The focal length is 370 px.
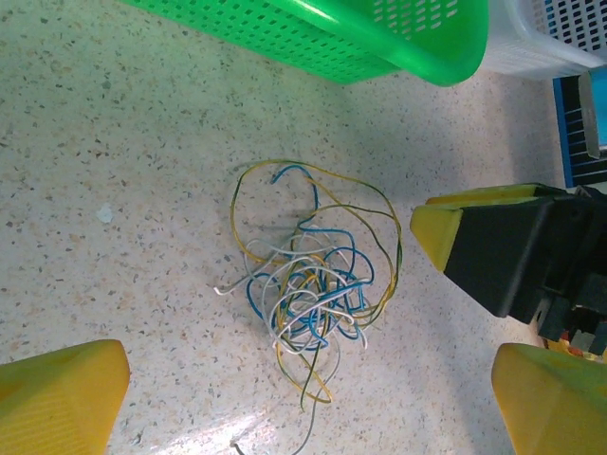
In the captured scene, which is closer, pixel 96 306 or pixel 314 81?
pixel 96 306

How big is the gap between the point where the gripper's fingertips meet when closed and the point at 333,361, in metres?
0.190

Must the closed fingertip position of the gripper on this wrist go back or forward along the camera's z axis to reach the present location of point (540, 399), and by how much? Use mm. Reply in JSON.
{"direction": "back", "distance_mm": 17}

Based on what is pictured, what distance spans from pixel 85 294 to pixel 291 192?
5.58 inches

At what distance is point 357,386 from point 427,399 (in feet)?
0.293

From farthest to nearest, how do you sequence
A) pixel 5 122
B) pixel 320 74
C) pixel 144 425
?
pixel 320 74
pixel 144 425
pixel 5 122

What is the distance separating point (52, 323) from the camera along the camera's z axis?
0.175m

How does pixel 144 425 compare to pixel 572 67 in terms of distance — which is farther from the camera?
pixel 572 67

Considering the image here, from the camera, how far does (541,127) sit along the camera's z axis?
0.541 metres

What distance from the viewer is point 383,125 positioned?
33.1 cm

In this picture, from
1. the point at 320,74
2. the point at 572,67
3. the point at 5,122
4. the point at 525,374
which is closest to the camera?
the point at 525,374

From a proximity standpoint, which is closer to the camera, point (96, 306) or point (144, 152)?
point (96, 306)

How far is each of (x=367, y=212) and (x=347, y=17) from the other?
165 millimetres

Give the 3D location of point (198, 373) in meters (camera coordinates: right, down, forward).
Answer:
(-0.061, 0.085, 0.212)

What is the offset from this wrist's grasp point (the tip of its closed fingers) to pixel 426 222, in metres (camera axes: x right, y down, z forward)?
(0.066, -0.037, 0.109)

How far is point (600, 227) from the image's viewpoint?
6.17 inches

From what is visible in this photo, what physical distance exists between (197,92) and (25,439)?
0.680 feet

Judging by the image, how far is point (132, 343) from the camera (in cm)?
19.4

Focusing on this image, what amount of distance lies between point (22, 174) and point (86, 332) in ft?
0.269

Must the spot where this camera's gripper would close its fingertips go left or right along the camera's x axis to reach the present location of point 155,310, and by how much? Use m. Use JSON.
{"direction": "left", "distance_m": 0.083}

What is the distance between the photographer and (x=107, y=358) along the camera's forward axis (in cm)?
8.6

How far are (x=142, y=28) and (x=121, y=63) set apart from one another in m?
0.027

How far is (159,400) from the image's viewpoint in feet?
0.652

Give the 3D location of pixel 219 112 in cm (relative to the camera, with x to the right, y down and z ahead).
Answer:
(-5.4, -7.4, 23.8)

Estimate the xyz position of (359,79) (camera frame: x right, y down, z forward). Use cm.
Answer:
(4.3, -11.2, 27.8)

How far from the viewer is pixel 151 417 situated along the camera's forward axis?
195 millimetres

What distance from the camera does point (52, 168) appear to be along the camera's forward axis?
0.181 m
